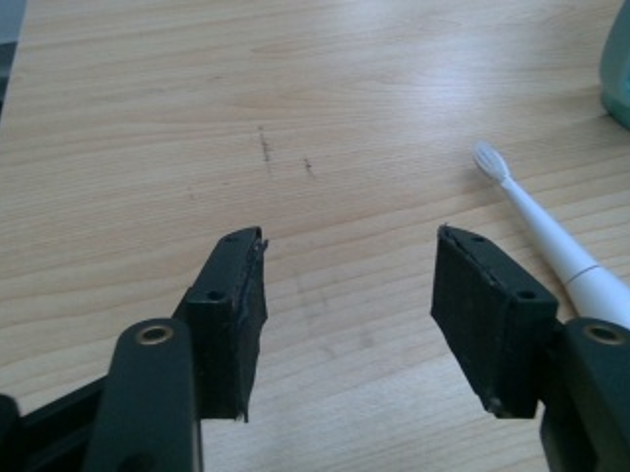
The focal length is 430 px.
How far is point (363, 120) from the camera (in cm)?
25.2
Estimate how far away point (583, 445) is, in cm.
6.2
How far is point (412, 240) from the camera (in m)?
0.20
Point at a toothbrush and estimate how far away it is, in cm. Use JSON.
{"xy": [605, 299], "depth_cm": 16.7}
